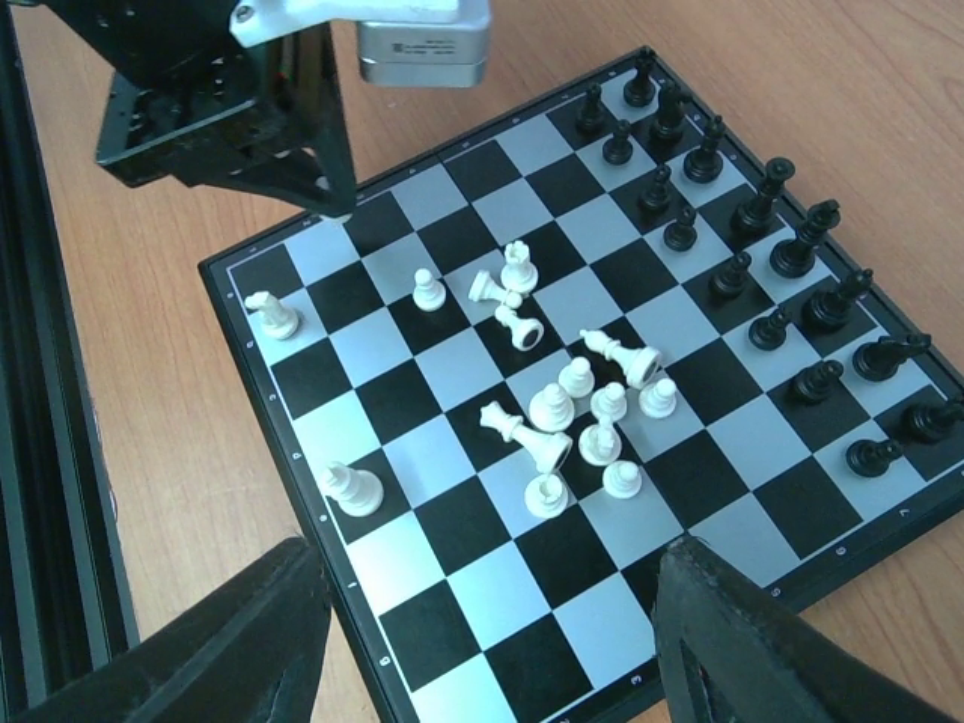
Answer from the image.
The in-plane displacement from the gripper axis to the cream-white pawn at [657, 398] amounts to 7.0 centimetres right and 5.0 centimetres down.
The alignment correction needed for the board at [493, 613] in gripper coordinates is 0.1 centimetres right and 12.2 centimetres down.
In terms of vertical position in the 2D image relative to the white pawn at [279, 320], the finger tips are further down.
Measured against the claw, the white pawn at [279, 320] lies left.
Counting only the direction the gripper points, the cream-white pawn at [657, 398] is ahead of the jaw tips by 14.7 centimetres.
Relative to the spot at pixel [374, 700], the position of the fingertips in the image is higher.
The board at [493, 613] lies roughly 15.6 centimetres from the fingertips.
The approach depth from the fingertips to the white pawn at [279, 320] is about 18.8 centimetres.
